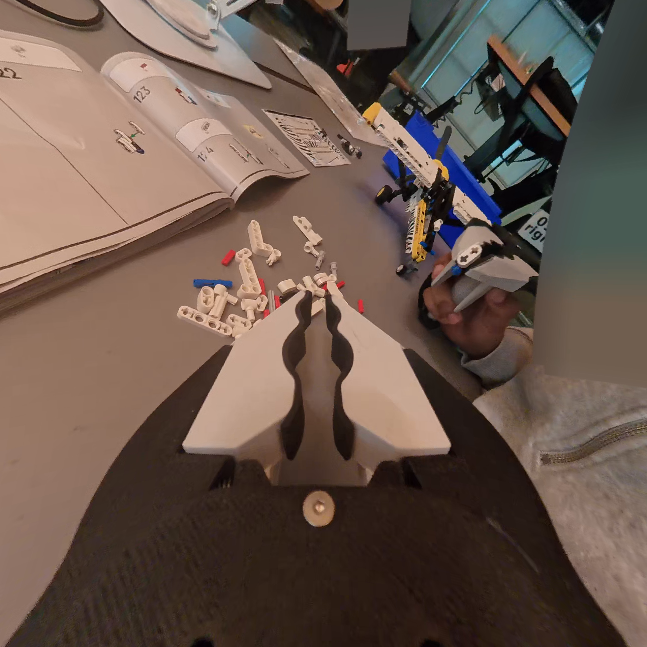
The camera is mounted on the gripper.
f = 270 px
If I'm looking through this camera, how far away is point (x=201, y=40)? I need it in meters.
~0.34m
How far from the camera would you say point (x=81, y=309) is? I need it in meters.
~0.13m
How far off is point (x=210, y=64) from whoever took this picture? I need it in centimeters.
~33cm
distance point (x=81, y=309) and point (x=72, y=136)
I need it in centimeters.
~10cm
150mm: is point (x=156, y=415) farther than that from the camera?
no
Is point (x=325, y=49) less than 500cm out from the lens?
yes
